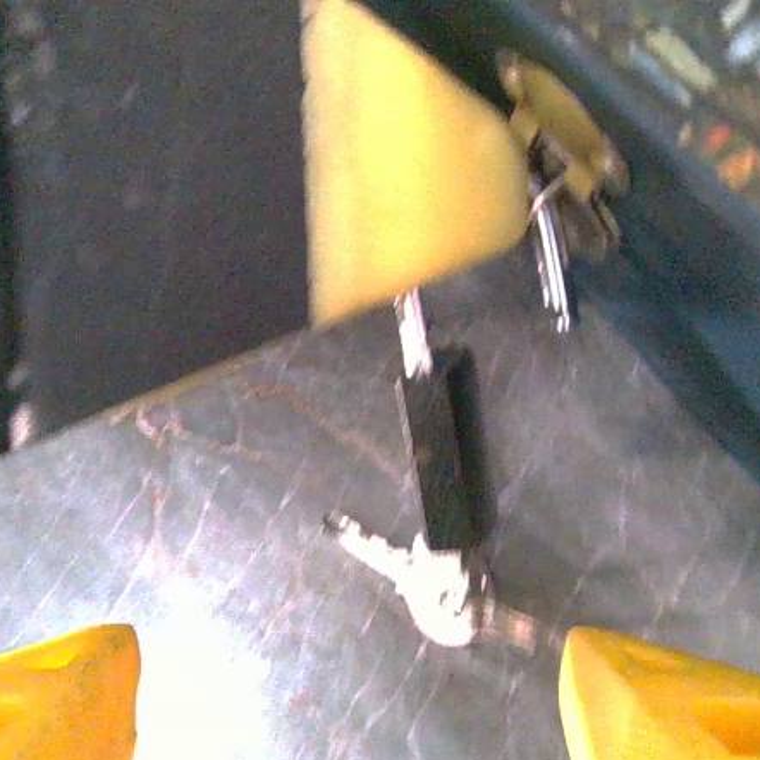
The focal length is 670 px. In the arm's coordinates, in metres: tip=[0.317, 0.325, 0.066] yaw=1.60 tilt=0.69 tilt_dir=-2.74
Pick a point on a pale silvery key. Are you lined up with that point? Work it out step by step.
Pale silvery key: pixel (416, 576)
Spot straight below the gripper: (417, 619)
Gap right in the picture: about 0.000 m
Gap up in the picture: about 0.009 m
Picture right, in the arm's axes = (cos(yaw), sin(yaw)) = (cos(1.60), sin(1.60)) = (-0.029, 1.000)
Picture up, in the arm's axes = (-sin(yaw), cos(yaw)) = (-1.000, -0.029)
Move = gap right * picture right + gap up * picture up = 0.000 * (-0.029, 1.000) + 0.009 * (-1.000, -0.029) = (-0.009, 0.000) m
Target = tip + move = (0.317, 0.325) + (-0.009, 0.000) = (0.308, 0.325) m
Length of the move = sqrt((-0.009)^2 + 0.000^2) = 0.009 m
Lined up (within 0.02 m)? 0.009 < 0.02, so yes
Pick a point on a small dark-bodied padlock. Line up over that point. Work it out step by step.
Small dark-bodied padlock: pixel (444, 451)
Spot straight below the gripper: (417, 619)
Gap right in the picture: about 0.012 m
Gap up in the picture: about 0.030 m
Picture right, in the arm's axes = (cos(yaw), sin(yaw)) = (cos(1.60), sin(1.60)) = (-0.029, 1.000)
Picture up, in the arm's axes = (-sin(yaw), cos(yaw)) = (-1.000, -0.029)
Move = gap right * picture right + gap up * picture up = 0.012 * (-0.029, 1.000) + 0.030 * (-1.000, -0.029) = (-0.030, 0.011) m
Target = tip + move = (0.317, 0.325) + (-0.030, 0.011) = (0.287, 0.336) m
Length of the move = sqrt((-0.030)^2 + 0.011^2) = 0.032 m
Lined up before moving (within 0.02 m)? 0.032 >= 0.02, so no
